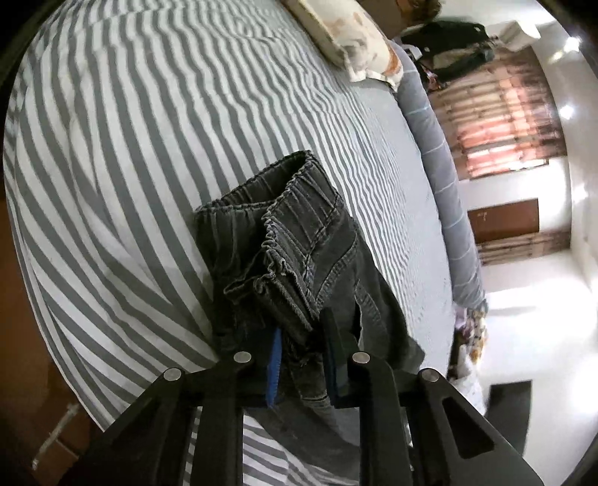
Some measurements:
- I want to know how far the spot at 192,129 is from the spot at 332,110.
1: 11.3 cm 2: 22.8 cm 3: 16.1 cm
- 2
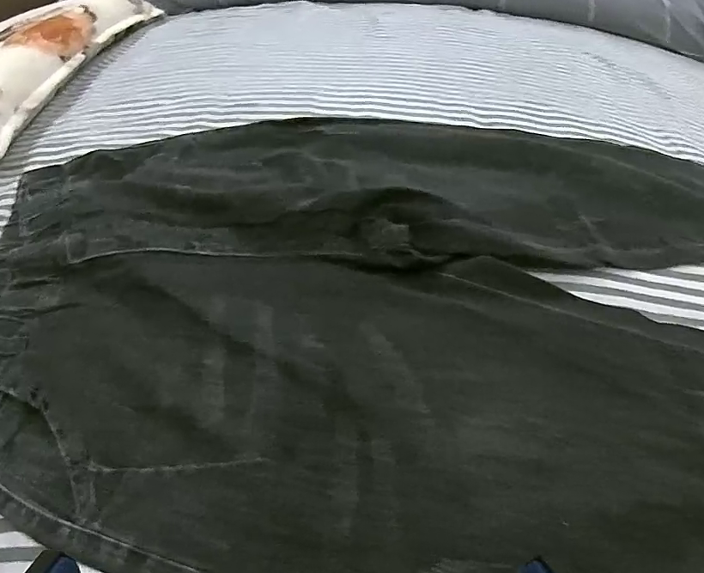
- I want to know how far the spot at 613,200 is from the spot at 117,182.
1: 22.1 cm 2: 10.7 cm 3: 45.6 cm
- 3
